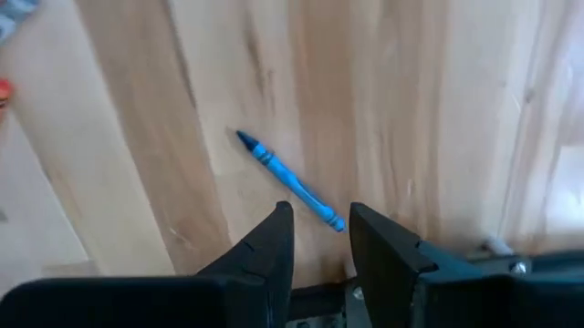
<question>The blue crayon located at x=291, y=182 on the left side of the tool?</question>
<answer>yes</answer>
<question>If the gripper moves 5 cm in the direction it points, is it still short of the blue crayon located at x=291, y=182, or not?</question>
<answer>yes</answer>
